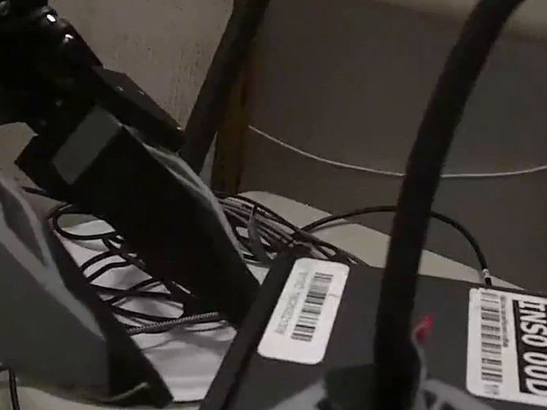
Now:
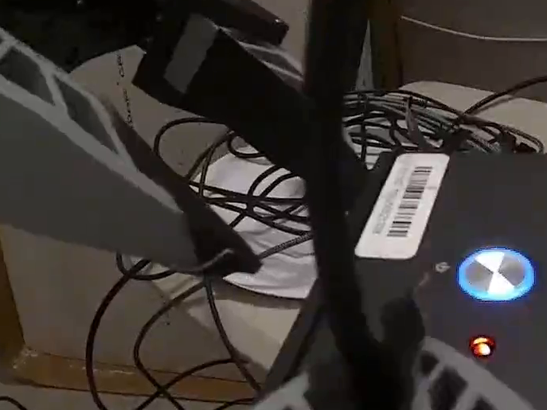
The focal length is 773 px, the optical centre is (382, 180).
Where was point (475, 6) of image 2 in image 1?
[322, 128]
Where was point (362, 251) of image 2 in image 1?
[266, 350]
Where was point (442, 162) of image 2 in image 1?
[342, 271]
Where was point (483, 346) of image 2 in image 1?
out of view
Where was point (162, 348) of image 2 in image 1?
out of view
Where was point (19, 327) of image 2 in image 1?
out of view
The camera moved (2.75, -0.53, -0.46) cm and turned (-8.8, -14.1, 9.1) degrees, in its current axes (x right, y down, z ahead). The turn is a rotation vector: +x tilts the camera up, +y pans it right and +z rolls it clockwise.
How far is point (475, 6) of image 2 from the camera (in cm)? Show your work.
In image 1: (322, 128)
Lens distortion: small
With the camera's turn undone = (322, 128) rotated by (8.8, 14.1, -9.1) degrees = (496, 0)
Shift in x = 496 - 475 = 21 px
Pixels from centre = 496 - 382 = 114 px
Depth = (focal length * move right - pixels from centre * move ahead) / shift = (773 * 2.75 - 114 * (-0.46)) / 21 = (2125.75 - (-52.44)) / 21 = 2178.19 / 21 = 103.7 cm
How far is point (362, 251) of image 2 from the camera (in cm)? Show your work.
In image 1: (266, 350)
Lens distortion: small
With the camera's turn undone = (266, 350) rotated by (8.8, 14.1, -9.1) degrees = (476, 229)
Shift in x = 476 - 362 = 114 px
Pixels from centre = 476 - 382 = 94 px
Depth = (focal length * move right - pixels from centre * move ahead) / shift = (773 * 2.75 - 94 * (-0.46)) / 114 = (2125.75 - (-43.24)) / 114 = 2168.99 / 114 = 19.0 cm
